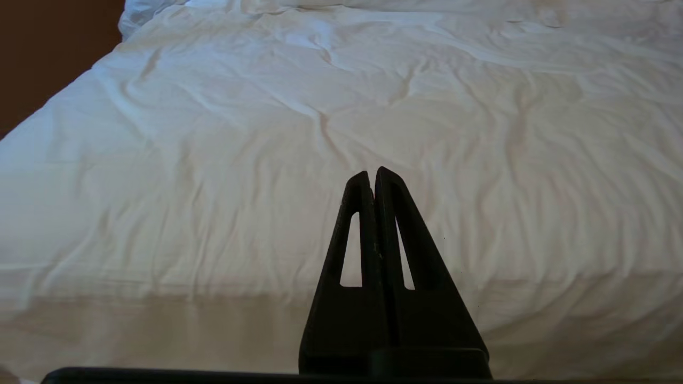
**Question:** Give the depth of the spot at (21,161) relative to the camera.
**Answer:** ~18.7 in

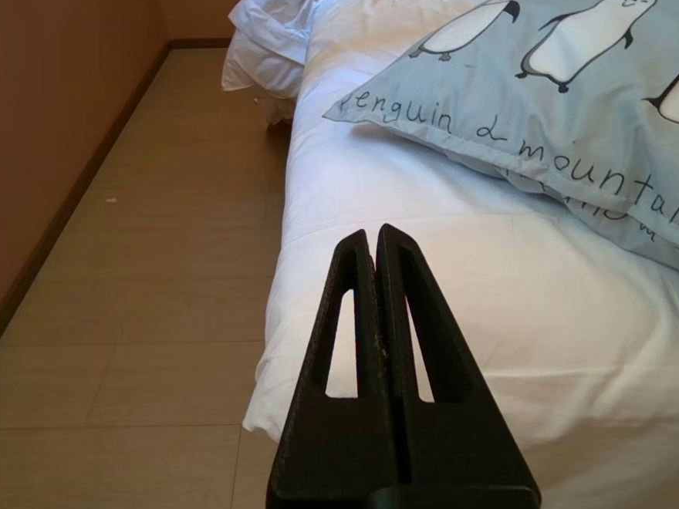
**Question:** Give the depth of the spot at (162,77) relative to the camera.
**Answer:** ~85.8 in

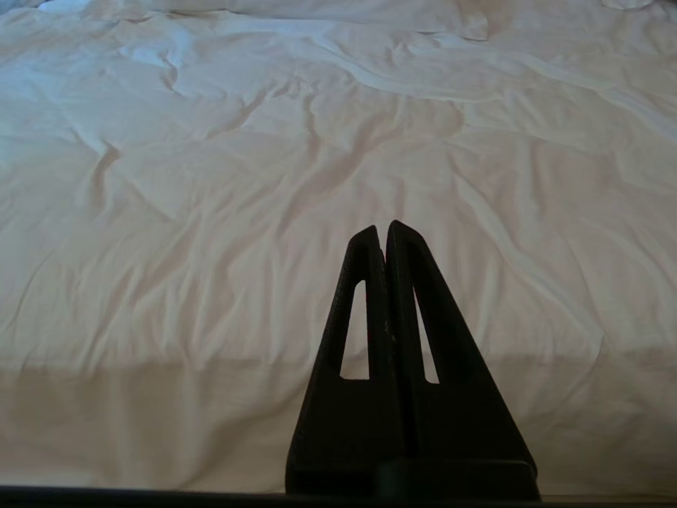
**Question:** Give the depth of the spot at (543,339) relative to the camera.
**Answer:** ~14.7 in

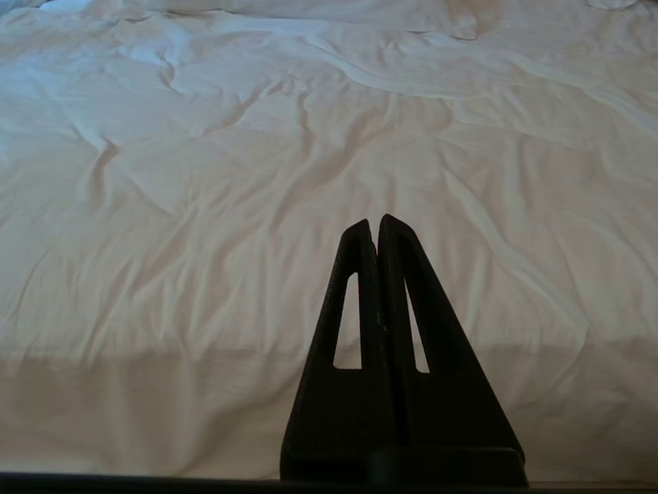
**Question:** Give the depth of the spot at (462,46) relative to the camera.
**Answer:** ~31.3 in

